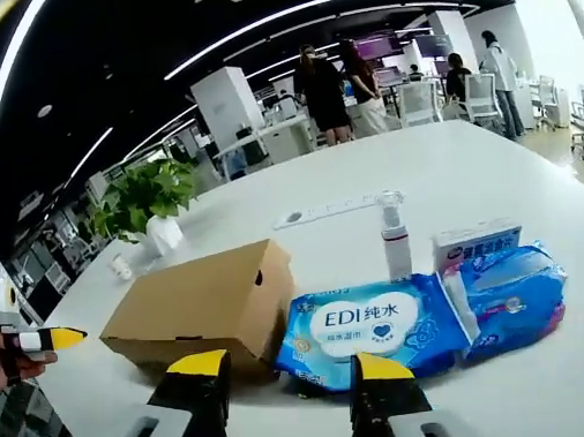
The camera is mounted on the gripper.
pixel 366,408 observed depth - 0.2 ft.
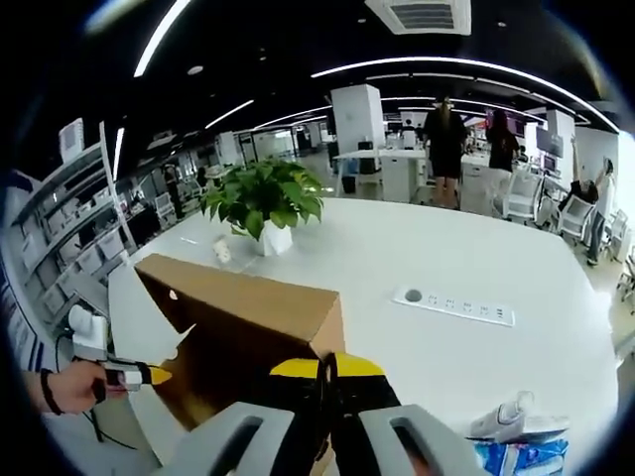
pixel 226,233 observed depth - 3.0 ft.
